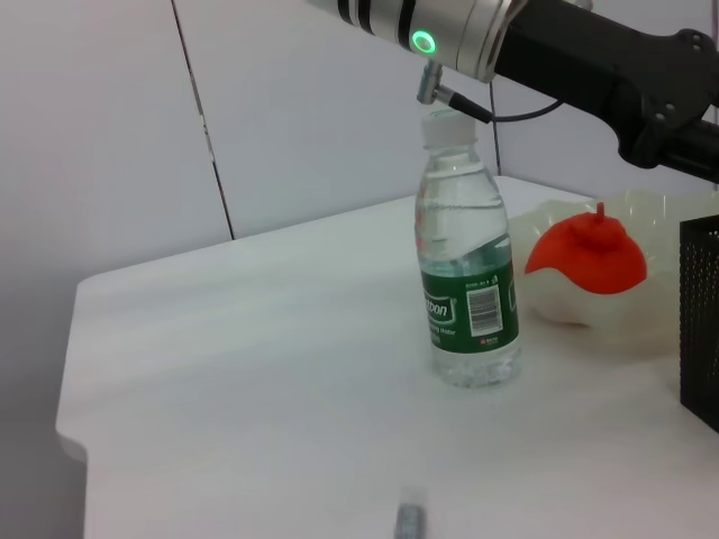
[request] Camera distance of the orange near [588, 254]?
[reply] Maybe 50.1 cm.
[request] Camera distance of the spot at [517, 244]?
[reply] Maybe 59.6 cm.
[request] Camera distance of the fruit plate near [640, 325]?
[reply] Maybe 47.6 cm.
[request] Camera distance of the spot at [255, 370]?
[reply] Maybe 52.8 cm.
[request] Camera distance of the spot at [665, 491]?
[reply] Maybe 32.8 cm.
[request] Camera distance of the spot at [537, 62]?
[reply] Maybe 35.1 cm.
